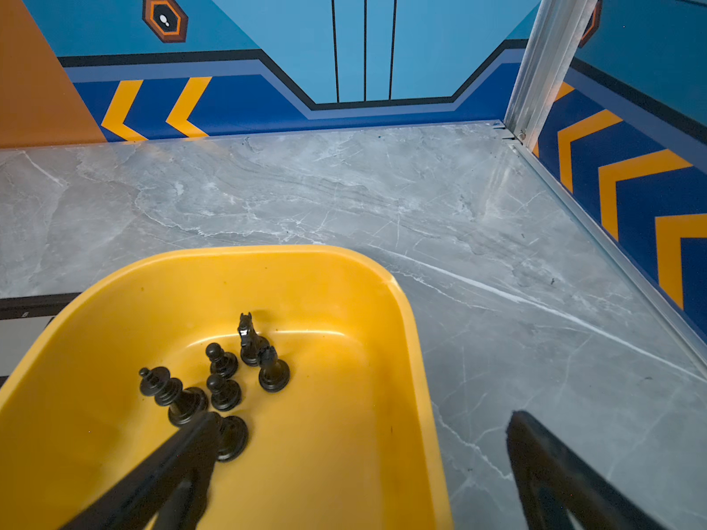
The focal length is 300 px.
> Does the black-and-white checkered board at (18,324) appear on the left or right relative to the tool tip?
Left, judging by the image.
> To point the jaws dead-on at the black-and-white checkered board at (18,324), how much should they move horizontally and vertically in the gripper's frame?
The alignment correction needed for the black-and-white checkered board at (18,324) in the gripper frame is 20.7 centimetres left and 2.9 centimetres down.
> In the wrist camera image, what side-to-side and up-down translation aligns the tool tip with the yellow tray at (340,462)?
The move is 0.9 centimetres left and 6.8 centimetres down.
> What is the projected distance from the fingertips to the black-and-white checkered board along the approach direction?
The black-and-white checkered board is 8.5 centimetres ahead.
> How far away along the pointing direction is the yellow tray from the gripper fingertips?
I'd say 2.9 centimetres.
